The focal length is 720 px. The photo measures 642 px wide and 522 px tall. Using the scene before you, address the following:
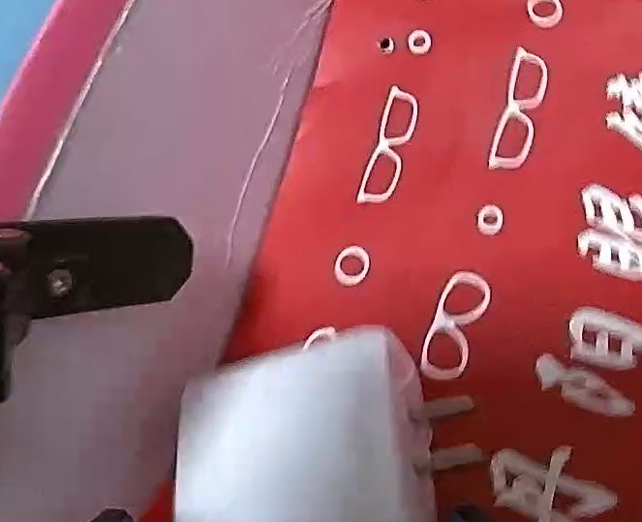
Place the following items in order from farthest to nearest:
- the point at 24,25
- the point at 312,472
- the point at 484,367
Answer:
1. the point at 24,25
2. the point at 484,367
3. the point at 312,472

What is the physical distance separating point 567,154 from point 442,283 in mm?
44

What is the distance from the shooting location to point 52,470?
0.144 meters

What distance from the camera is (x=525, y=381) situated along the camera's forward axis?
0.153 meters

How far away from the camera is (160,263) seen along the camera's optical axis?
15.2 centimetres

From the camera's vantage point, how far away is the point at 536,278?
0.160m

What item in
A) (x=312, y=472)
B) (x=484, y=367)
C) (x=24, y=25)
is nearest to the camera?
(x=312, y=472)

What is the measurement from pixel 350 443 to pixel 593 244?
0.072 m

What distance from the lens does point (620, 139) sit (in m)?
0.162

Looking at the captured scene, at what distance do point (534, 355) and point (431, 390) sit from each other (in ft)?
0.081

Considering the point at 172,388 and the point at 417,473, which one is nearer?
the point at 417,473

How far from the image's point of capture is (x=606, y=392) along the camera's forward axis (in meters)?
0.145

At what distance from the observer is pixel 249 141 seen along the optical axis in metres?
0.182

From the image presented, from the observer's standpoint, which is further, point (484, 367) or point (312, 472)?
point (484, 367)

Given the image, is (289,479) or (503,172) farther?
(503,172)

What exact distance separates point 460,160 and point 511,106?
2.0 centimetres

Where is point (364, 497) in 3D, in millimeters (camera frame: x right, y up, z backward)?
(9, -45, -132)

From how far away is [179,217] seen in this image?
16.6 centimetres

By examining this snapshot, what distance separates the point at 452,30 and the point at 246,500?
0.130 metres

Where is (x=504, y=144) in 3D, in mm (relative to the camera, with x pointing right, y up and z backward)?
(45, 29, -173)

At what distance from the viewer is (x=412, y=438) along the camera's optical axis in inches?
5.71

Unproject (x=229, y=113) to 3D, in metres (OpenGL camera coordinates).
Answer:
(-0.022, 0.036, -0.174)

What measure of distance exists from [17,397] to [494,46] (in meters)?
0.143
